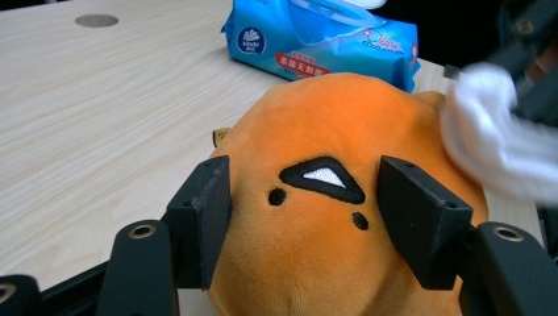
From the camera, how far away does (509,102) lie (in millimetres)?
99

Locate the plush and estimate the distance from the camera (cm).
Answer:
(329, 217), 8.3 cm

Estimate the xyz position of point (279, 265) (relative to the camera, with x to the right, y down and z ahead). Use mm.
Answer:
(0, 29, 78)

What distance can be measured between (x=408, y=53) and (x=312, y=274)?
26.4cm

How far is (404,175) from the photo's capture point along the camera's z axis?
0.079 metres

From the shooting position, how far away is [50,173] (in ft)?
0.615

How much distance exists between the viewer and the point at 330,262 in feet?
0.256

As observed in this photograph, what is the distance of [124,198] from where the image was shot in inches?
7.14

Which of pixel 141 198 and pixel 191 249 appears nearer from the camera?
pixel 191 249

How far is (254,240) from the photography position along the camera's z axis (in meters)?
0.082

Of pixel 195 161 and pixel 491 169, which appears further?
pixel 195 161

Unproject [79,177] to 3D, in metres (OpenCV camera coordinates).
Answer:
(-0.132, 0.012, 0.188)

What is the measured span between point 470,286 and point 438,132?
0.181ft

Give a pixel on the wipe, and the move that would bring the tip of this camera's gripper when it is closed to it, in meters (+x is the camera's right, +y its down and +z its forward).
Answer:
(492, 141), offset (0.063, -0.013, -0.018)

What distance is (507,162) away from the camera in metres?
0.095

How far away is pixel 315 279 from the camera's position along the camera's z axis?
0.249ft

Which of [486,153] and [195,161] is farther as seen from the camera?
[195,161]

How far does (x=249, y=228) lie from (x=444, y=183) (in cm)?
6.5

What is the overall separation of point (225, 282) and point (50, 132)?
212mm
